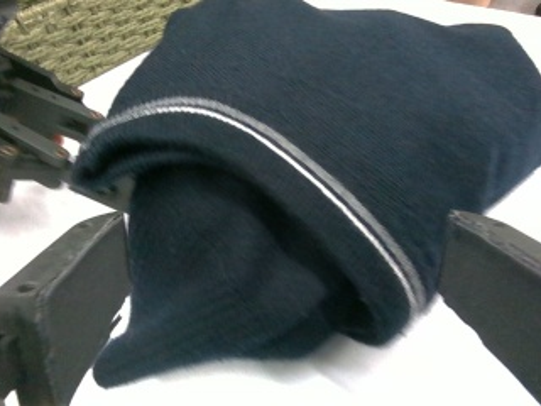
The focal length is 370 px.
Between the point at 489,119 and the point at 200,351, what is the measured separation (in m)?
0.151

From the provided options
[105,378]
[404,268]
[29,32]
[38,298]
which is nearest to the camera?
[38,298]

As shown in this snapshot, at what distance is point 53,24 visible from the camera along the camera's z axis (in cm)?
30.5

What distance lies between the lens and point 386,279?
126mm

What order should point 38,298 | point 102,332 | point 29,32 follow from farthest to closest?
point 29,32
point 102,332
point 38,298

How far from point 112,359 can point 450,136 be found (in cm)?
16.6

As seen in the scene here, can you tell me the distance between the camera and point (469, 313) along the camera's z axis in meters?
0.089

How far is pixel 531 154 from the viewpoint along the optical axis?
0.182 m

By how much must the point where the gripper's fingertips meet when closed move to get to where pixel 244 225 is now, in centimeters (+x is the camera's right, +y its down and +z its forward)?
(-1.2, 0.0, 2.0)

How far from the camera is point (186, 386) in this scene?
0.160m

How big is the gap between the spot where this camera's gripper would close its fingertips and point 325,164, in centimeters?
3.2

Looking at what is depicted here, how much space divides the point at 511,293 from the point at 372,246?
0.050 m

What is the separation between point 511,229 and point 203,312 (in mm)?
99

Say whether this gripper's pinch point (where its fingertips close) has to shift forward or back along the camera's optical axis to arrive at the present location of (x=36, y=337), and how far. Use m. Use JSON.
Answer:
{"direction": "back", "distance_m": 0.054}

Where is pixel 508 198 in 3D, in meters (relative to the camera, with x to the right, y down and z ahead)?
(0.135, -0.002, 0.216)

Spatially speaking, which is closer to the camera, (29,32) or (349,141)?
(349,141)

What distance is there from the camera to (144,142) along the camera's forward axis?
13.2 cm

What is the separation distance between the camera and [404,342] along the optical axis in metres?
0.167

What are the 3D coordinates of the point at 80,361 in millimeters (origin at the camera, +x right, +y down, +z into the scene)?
(-38, 31, 70)

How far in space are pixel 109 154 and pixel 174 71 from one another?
43 millimetres

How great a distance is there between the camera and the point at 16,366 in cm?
5.9

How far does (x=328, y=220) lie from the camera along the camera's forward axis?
125 millimetres

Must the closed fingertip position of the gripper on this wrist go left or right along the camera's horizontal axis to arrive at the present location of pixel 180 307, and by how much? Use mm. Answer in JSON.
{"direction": "left", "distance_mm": 37}

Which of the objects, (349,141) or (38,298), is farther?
(349,141)

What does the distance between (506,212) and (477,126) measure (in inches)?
3.24

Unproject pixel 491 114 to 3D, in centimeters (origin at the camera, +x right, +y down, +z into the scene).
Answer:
(9.2, -3.7, 15.9)

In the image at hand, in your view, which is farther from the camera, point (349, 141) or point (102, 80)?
point (102, 80)
